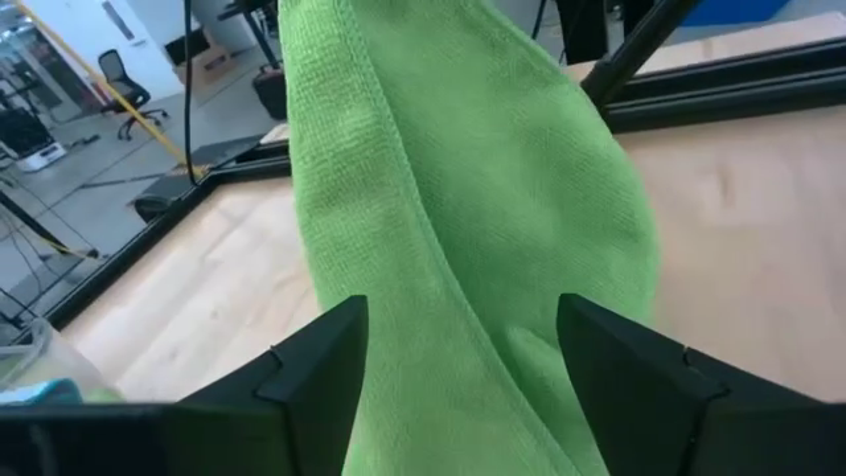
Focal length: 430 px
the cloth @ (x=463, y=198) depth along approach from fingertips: 6 centimeters
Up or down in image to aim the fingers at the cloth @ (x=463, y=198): Up
